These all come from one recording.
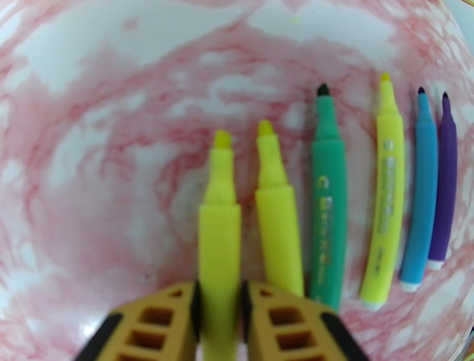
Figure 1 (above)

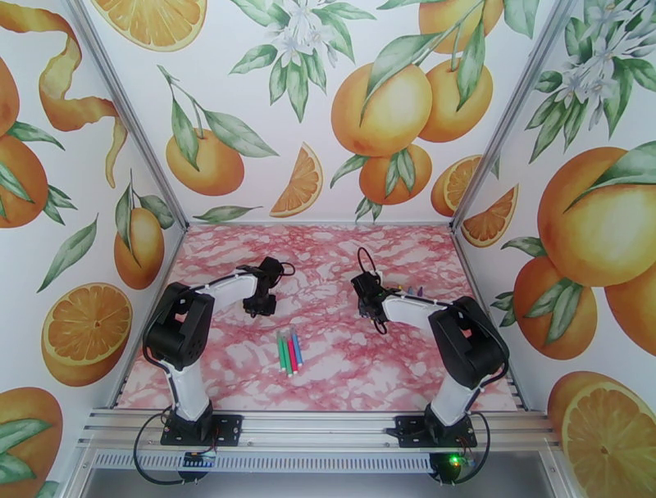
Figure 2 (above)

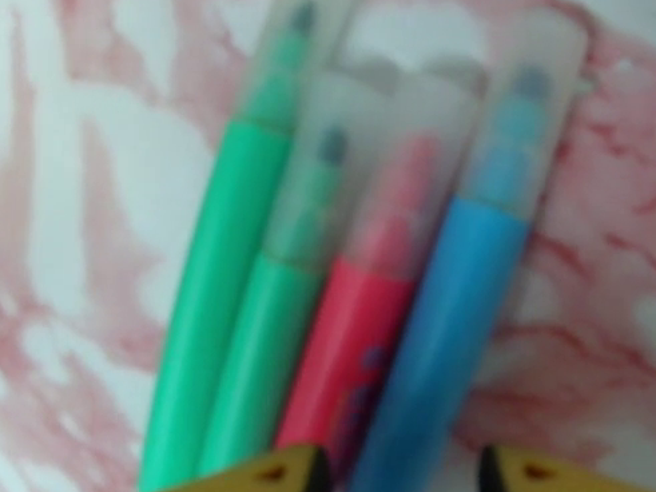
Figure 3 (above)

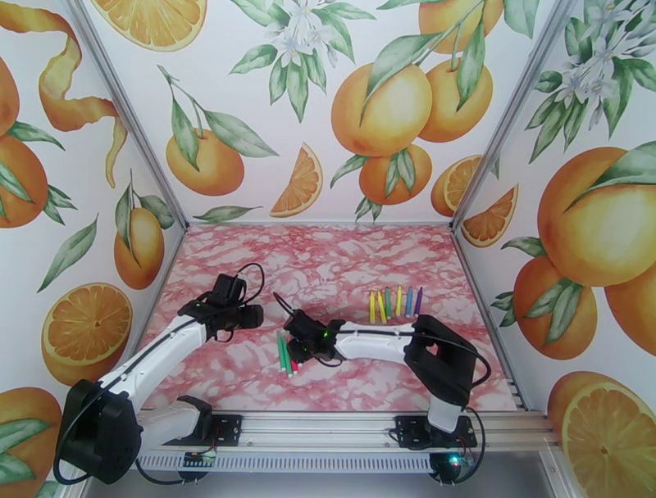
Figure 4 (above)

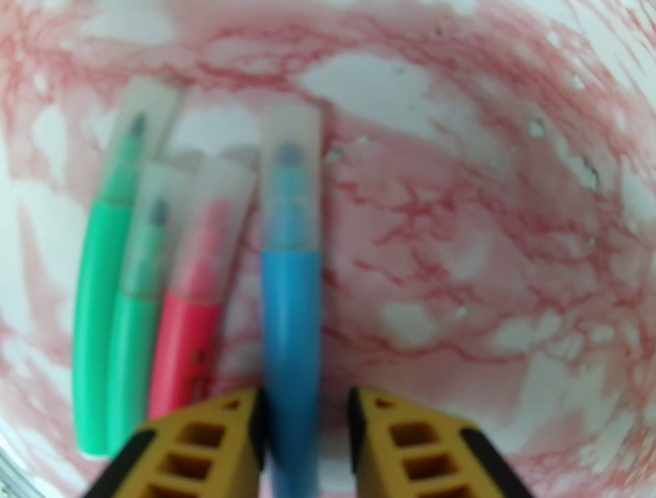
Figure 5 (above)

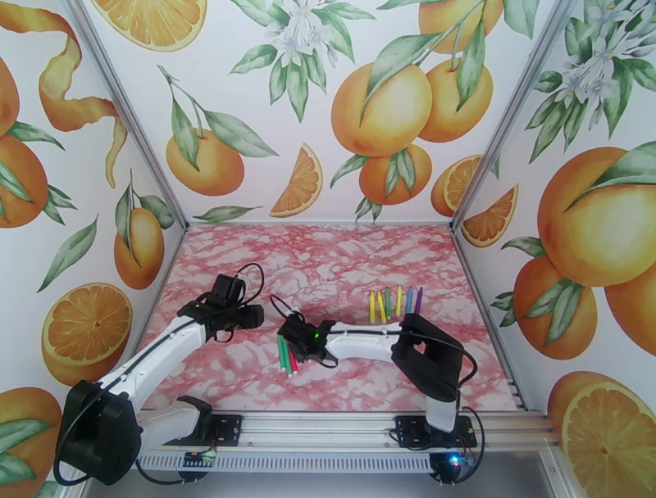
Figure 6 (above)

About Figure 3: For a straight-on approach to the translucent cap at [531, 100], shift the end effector 0.02 m to the right and 0.05 m up.
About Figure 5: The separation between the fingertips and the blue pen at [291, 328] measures 0.03 m.
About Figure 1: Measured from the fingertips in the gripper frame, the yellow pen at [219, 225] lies 0.00 m to the left, 0.03 m up and 0.01 m forward.
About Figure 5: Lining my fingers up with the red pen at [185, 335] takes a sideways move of 0.03 m to the left.
